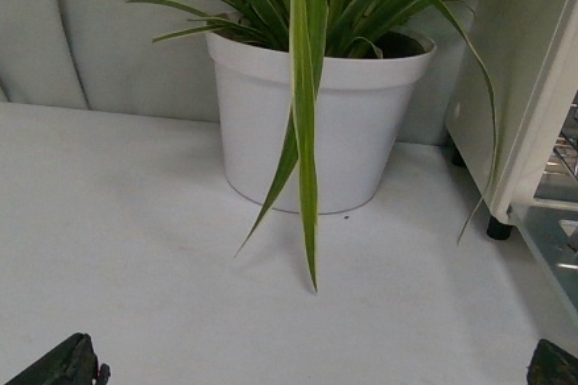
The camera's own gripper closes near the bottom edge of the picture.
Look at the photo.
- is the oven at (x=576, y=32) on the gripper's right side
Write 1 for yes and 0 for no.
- 1
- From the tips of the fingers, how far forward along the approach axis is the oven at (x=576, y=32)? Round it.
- The forward distance from the fingertips along the gripper's axis to the oven at (x=576, y=32) is 26 centimetres.
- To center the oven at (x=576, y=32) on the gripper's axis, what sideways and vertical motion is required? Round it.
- The in-plane displacement from the gripper axis to the oven at (x=576, y=32) amounts to 18 centimetres right and 3 centimetres up.
